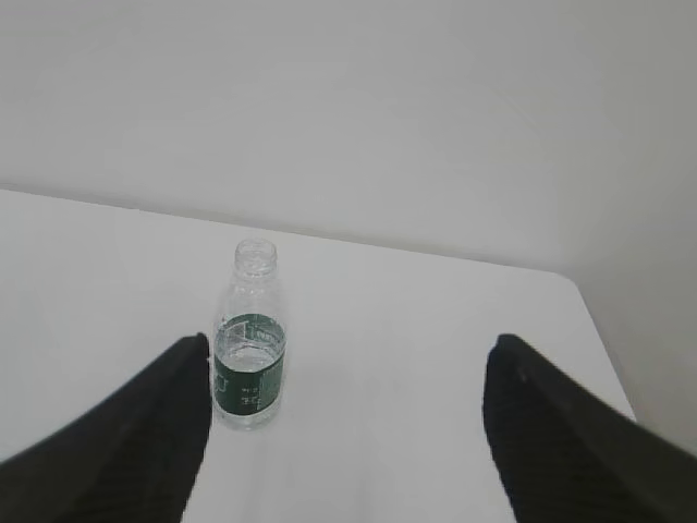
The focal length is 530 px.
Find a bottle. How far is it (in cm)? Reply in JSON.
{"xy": [251, 327], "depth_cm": 40.6}
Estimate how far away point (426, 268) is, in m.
0.68
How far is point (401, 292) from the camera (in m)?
0.64
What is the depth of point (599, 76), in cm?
57.5
